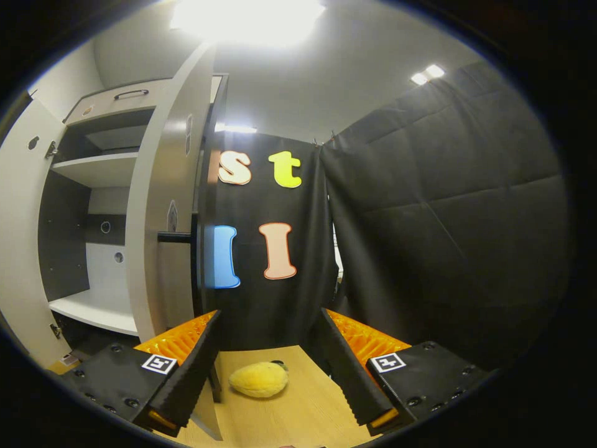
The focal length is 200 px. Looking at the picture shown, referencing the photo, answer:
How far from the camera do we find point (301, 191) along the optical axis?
62.8 centimetres

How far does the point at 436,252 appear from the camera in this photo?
1.107ft

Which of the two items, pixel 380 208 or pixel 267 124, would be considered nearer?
pixel 380 208

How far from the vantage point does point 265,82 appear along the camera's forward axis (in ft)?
2.335

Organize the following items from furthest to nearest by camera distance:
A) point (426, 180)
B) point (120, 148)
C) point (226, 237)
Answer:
point (226, 237) > point (426, 180) > point (120, 148)

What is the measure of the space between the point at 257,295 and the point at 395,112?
26.96 inches

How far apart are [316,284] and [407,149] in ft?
1.610

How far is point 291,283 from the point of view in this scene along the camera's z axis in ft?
1.745

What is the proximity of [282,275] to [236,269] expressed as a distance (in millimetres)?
126

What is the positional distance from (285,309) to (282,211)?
320 millimetres

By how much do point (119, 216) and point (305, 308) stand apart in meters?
0.544

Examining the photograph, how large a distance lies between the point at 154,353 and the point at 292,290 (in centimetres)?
49.4

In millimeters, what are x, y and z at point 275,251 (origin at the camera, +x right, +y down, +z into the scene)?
(-60, 84, 524)

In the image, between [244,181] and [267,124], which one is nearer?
[244,181]

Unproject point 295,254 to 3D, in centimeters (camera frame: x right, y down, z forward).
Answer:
(-0.7, 9.9, 55.6)

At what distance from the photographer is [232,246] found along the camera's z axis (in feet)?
1.541

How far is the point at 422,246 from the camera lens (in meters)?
0.367

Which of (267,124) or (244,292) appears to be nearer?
(244,292)

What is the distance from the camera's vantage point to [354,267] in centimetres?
54.0

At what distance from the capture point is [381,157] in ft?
1.540

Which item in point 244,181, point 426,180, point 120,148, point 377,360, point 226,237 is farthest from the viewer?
point 244,181

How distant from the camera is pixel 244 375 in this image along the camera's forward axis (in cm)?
24.6

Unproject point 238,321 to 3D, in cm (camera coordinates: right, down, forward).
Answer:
(-14.9, 29.0, 44.4)
